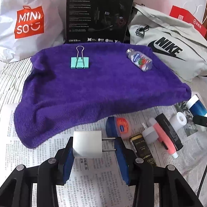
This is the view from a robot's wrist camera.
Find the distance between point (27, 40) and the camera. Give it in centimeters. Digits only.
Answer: 21.1
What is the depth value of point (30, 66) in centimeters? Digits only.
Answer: 24.1
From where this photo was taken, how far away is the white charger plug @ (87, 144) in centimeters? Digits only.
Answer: 9.6
